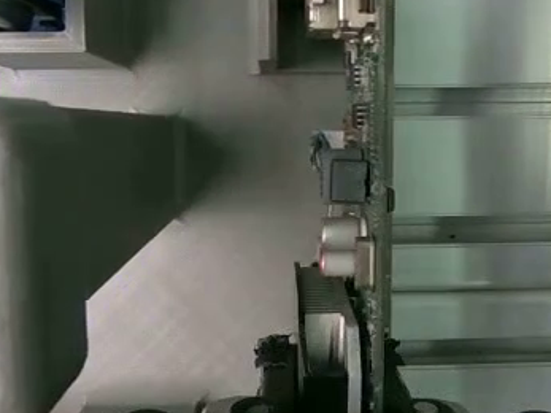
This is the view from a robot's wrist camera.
Estimate the distance between the camera and pixel column 259, row 170. Reply in plain English.

The depth is 18.8 cm.

Depth to pixel column 435, row 27, please. Reply in plain English.

Roughly 18.5 cm from the viewpoint.

distance camera pixel column 135, row 57
Reply in plain English.

It's about 18.4 cm away.

Find the distance between pixel column 135, row 57 and pixel column 224, row 342. Reply in plain English.

The distance is about 9.0 cm.

i need the depth for pixel column 486, row 100
Reply in plain English.

Close to 18.8 cm.

Report the depth value at pixel column 211, row 24. Reply in plain English.

About 18.3 cm from the camera.

